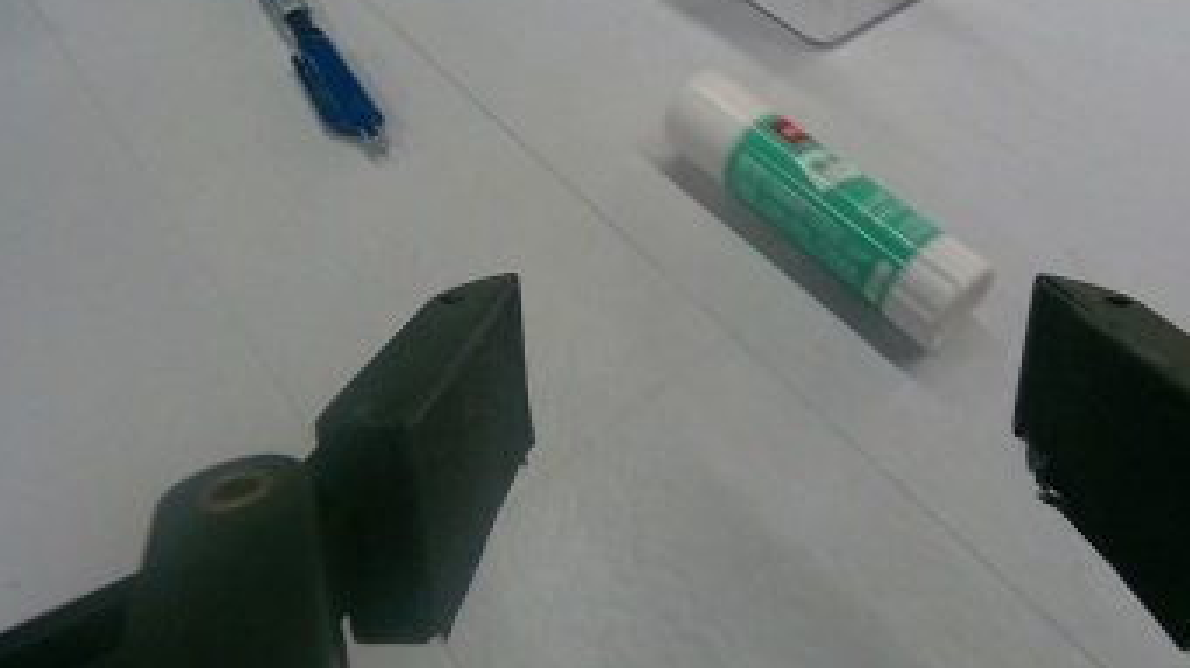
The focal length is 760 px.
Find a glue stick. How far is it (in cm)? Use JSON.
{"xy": [883, 250], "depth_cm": 18.0}
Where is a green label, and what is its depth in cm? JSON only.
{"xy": [806, 190], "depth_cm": 19.1}
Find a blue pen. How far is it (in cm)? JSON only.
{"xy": [348, 113], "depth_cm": 23.1}
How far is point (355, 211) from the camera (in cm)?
21.8
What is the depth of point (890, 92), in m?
0.25
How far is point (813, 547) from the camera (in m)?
0.16
